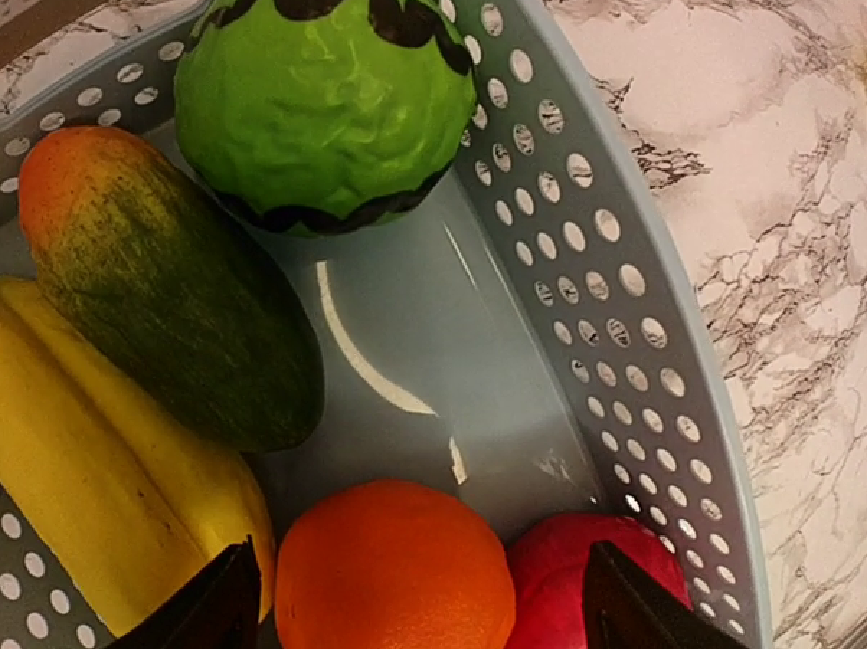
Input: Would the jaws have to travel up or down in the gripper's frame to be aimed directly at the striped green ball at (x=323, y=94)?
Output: up
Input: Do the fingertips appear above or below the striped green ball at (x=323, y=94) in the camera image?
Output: below
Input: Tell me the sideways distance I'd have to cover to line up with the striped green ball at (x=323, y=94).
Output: 0.8 in to the left
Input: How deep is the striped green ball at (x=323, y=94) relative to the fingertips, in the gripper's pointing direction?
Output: 1.5 in
